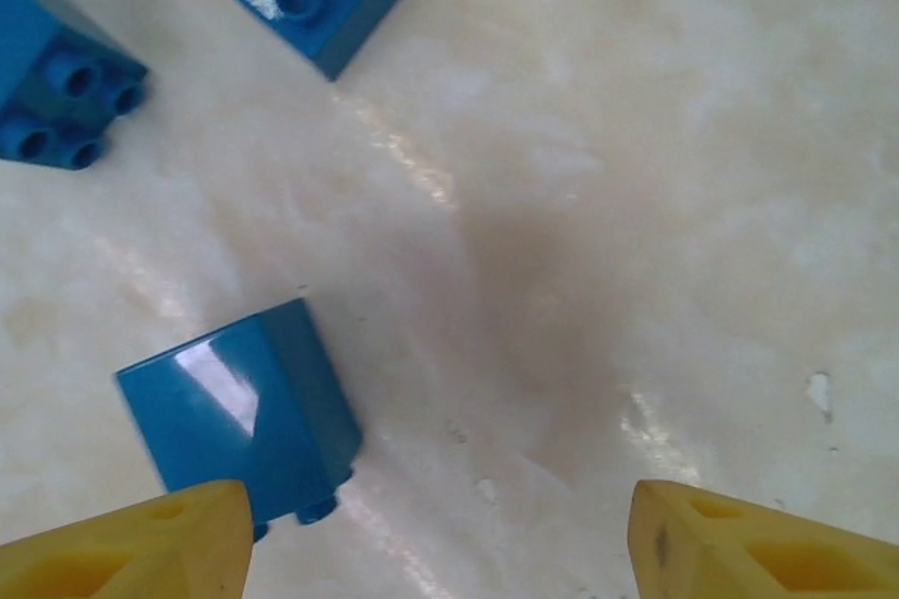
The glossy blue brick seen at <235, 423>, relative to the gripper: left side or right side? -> Left
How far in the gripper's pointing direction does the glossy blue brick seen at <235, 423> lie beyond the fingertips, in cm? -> 2.3 cm
